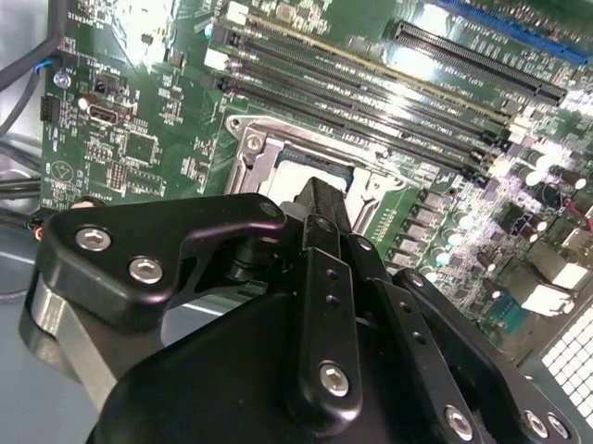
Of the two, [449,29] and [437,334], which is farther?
[449,29]

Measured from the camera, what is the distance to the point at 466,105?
186 millimetres

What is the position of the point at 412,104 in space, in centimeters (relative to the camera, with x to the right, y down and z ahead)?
(6.0, -5.9, 18.7)

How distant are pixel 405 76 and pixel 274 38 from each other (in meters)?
0.066

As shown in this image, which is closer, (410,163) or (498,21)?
(498,21)

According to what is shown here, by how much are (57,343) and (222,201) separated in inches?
2.00

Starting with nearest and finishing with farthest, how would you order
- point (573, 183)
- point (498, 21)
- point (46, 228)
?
point (46, 228)
point (498, 21)
point (573, 183)

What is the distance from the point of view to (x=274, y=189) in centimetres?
20.2

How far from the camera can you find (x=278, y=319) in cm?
8.1

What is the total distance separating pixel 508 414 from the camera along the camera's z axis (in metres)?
0.080

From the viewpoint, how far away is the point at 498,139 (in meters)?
0.181

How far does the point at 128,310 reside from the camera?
65 mm

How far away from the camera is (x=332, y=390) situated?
2.39 inches

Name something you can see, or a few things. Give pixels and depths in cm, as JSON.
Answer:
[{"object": "cpu", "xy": [289, 164], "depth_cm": 19.5}]

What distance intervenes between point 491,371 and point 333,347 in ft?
0.160

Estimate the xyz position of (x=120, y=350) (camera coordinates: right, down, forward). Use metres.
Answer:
(-0.031, 0.023, 0.064)

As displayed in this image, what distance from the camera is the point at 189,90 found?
0.610ft

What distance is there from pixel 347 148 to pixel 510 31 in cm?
9.1
